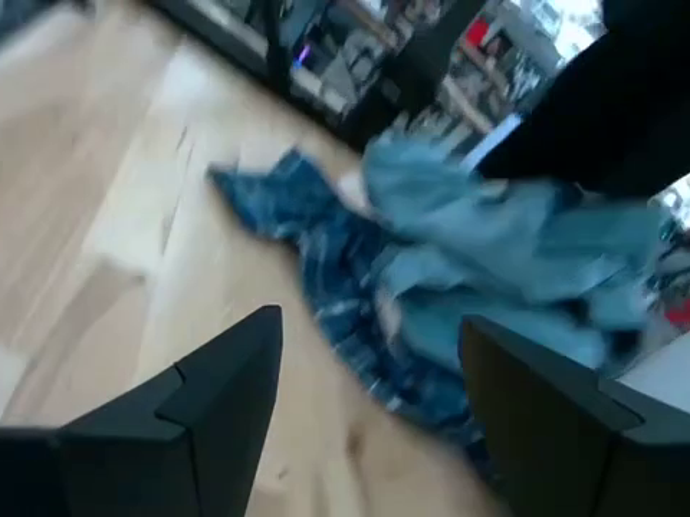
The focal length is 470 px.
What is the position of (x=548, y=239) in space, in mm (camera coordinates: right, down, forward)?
(147, -14, 347)

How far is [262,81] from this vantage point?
58.0cm

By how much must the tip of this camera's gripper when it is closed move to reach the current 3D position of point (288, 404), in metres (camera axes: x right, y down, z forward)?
(-0.038, 0.066, 0.160)

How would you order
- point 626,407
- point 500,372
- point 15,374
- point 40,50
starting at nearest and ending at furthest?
1. point 626,407
2. point 500,372
3. point 15,374
4. point 40,50

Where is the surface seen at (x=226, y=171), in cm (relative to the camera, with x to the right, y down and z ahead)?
(-9.4, -6.8, 36.5)

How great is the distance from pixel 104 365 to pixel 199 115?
0.920 feet

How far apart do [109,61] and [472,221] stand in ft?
1.051

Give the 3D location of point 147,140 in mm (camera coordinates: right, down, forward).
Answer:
(-148, -88, 341)

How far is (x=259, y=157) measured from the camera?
452 mm

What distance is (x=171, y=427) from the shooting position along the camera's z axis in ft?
0.183

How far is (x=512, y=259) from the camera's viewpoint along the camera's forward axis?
1.038 feet

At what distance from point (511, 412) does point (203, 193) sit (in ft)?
1.004

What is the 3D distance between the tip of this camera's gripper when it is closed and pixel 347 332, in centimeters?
23.6

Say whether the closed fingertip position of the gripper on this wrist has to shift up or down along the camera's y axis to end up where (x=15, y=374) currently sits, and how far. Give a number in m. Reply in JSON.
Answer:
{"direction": "down", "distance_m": 0.027}

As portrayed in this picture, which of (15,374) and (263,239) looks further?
(263,239)

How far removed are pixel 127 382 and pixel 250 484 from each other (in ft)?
0.496

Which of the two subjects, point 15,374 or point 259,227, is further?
point 259,227

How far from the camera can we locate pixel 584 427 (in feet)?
0.210

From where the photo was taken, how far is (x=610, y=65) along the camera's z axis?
324mm

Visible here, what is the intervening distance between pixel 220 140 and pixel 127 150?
11.3cm

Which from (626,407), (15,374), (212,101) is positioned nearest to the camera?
(626,407)

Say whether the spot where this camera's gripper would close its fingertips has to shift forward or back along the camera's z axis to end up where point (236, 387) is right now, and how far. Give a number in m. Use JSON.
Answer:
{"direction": "back", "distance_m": 0.036}

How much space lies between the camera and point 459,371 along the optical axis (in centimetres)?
33.4

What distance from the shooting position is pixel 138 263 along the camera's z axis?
10.23 inches

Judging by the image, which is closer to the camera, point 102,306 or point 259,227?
point 102,306

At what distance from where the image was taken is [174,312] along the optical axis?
255 millimetres

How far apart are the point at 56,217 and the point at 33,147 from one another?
54 millimetres
